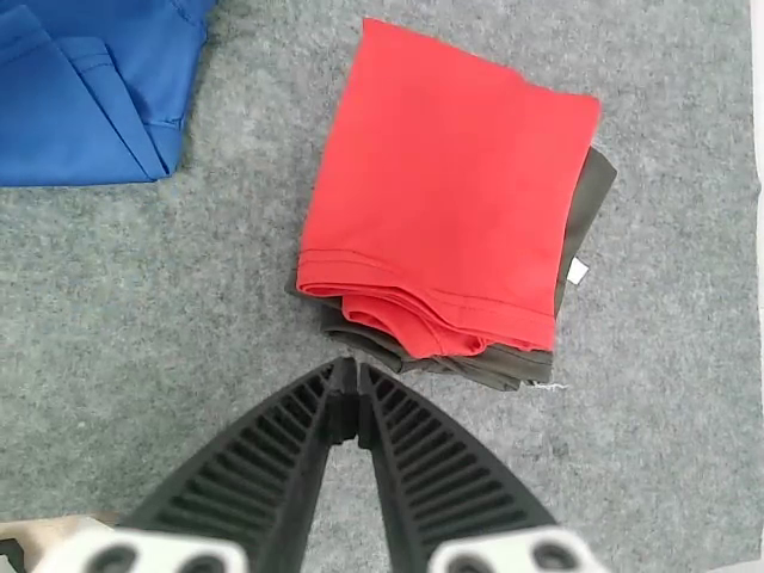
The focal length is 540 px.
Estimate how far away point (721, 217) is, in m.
0.425
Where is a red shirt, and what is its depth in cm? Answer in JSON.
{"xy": [448, 191], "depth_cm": 28.8}
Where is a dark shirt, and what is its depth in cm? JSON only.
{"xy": [585, 227], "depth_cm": 33.6}
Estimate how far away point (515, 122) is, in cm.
30.4
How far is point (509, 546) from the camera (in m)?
0.073
